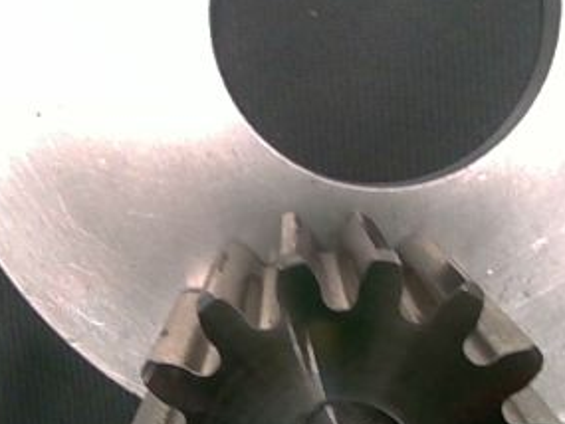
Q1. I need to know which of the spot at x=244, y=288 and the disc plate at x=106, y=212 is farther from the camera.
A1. I'd go with the disc plate at x=106, y=212.

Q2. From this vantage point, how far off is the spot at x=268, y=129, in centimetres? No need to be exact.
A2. It's 12 centimetres away.

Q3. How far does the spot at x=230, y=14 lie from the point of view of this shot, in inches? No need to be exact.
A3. Around 4 inches.

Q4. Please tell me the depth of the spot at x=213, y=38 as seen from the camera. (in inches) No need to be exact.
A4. 4 inches from the camera.

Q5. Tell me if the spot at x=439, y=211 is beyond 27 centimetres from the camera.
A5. No.

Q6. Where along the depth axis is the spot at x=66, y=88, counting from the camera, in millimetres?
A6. Somewhere near 110 millimetres.

